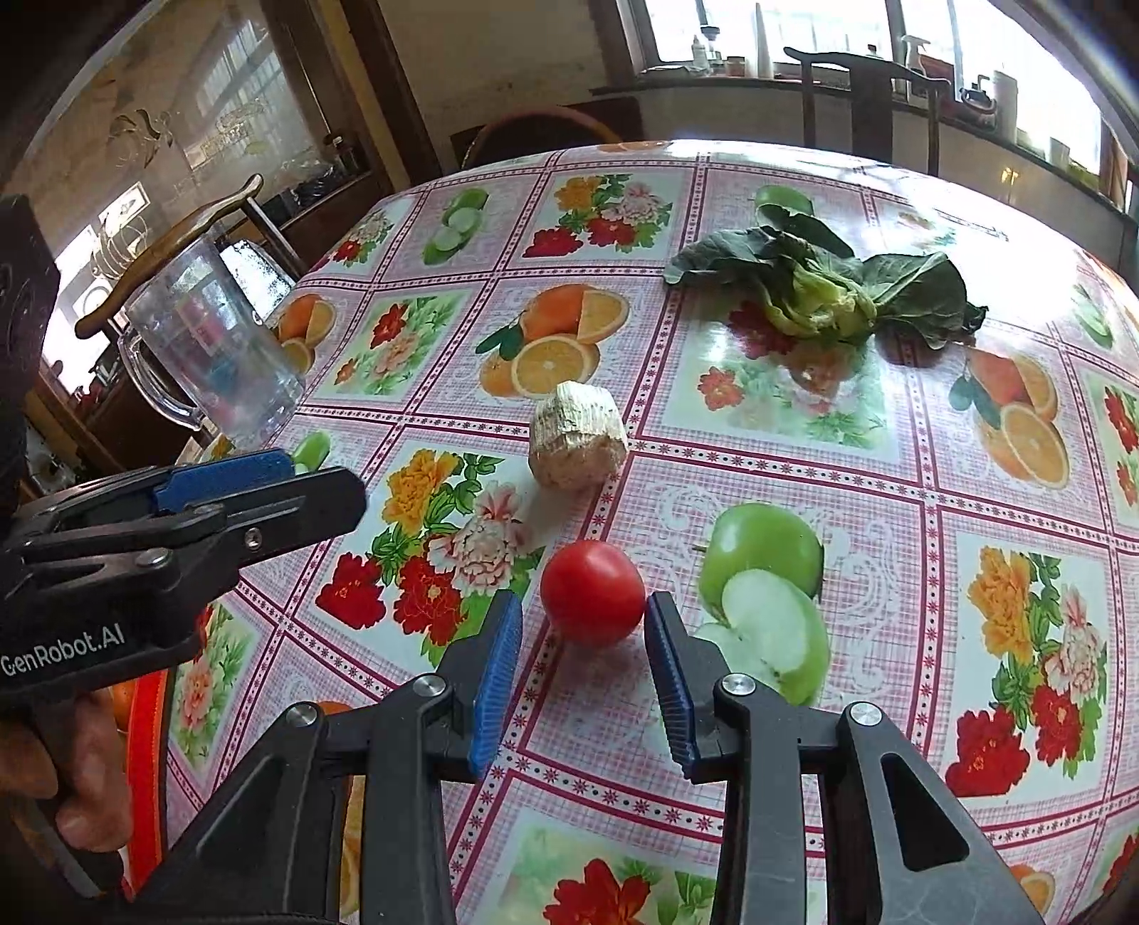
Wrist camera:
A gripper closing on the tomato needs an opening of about 3 centimeters.
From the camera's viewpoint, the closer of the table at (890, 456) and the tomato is the tomato.
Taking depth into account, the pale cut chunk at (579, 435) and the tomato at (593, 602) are 6 centimeters apart.
